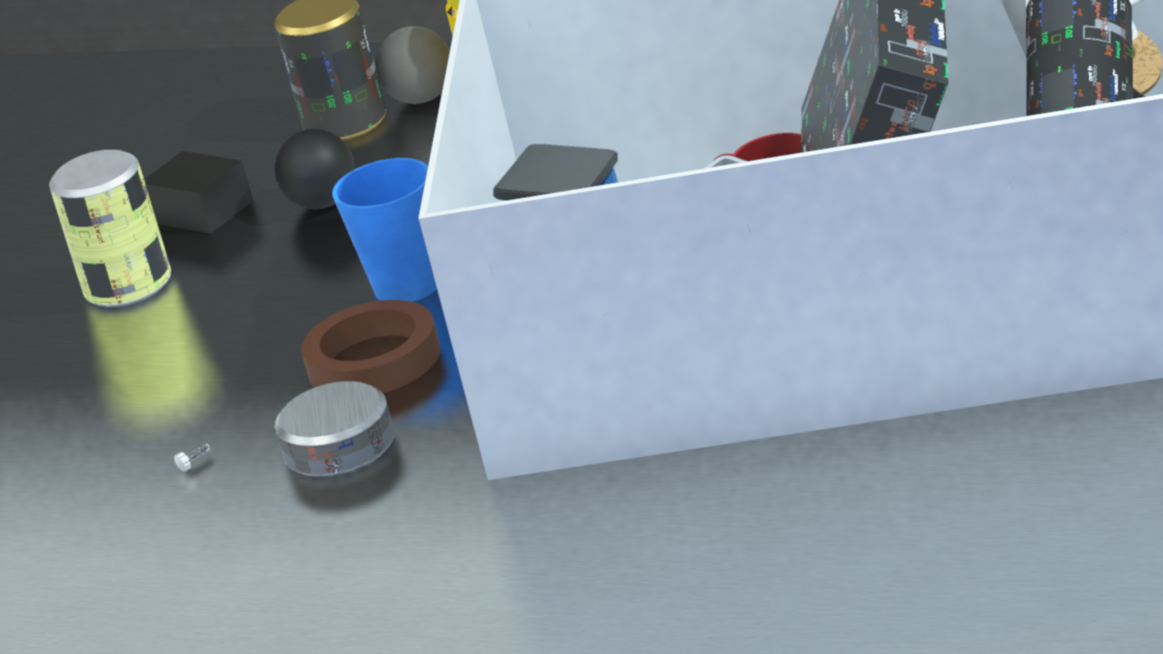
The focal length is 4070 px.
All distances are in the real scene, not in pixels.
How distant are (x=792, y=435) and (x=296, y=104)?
29.66 inches

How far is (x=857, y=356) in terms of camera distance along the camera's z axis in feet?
9.466

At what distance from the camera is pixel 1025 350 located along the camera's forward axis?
287.5 cm

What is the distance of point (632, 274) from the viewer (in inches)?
112.68

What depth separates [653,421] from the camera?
2.922 m

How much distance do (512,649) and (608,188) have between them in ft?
1.081

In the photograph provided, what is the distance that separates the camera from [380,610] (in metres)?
2.834

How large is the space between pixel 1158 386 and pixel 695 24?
53.5 centimetres

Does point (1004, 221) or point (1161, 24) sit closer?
point (1004, 221)

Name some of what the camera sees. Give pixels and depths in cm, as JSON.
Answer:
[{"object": "can", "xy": [334, 429], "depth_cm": 299.5}, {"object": "cup", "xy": [388, 226], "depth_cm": 317.1}]

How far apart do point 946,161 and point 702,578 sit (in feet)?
1.090

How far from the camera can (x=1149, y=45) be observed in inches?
123.01

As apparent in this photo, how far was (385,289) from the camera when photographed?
321.1cm

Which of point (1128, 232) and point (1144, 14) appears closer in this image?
point (1128, 232)

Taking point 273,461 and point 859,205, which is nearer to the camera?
point 859,205

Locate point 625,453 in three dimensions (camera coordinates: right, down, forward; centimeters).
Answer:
(3.2, 9.1, 293.7)

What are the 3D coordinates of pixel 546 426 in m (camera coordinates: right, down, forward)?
(-0.025, 0.072, 2.929)

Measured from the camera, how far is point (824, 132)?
3009 millimetres
